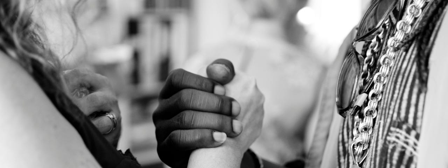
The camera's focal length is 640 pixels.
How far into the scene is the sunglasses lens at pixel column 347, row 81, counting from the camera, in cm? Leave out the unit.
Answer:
55.0
